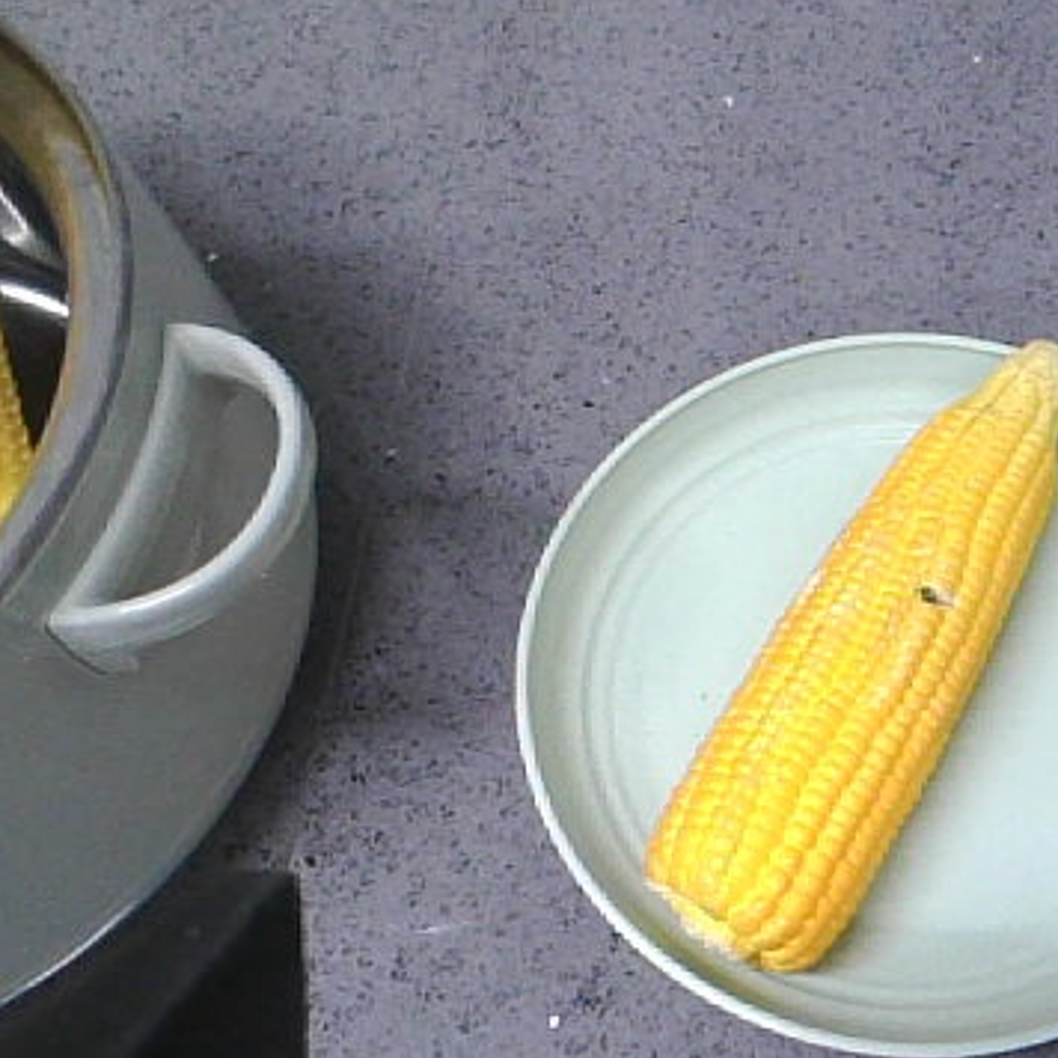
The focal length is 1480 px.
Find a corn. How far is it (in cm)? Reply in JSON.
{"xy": [780, 824], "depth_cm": 32.4}
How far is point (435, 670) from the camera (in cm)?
40.2
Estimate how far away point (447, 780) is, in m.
0.388
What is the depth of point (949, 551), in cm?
34.8
